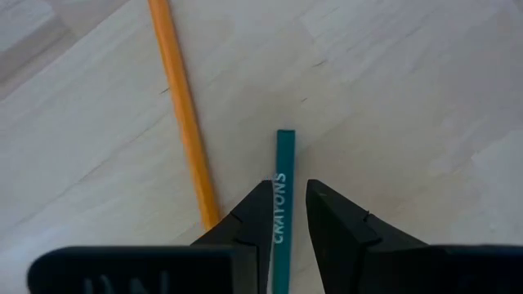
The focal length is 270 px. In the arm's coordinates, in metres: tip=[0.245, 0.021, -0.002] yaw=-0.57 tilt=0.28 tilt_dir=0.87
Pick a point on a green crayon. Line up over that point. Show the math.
Green crayon: at (281, 196)
Going straight down, the gripper lands at: (286, 192)
Offset right in the image ≈ -0.003 m
Offset up in the image ≈ -0.002 m
Image right, in the arm's axes = (cos(yaw), sin(yaw)) = (cos(-0.57), sin(-0.57)) = (0.842, -0.540)
Image up, in the arm's axes = (-sin(yaw), cos(yaw)) = (0.540, 0.842)
Move = offset right × image right + offset up × image up = -0.003 × (0.842, -0.540) + (-0.002) × (0.540, 0.842) = (-0.004, 0.000) m
Goal = tip + move = (0.245, 0.021) + (-0.004, 0.000) = (0.241, 0.021) m
Distance to move = √((-0.004)² + 0.000²) = 0.004 m
Already lined up (within 0.02 m)? 0.004 < 0.02, so yes
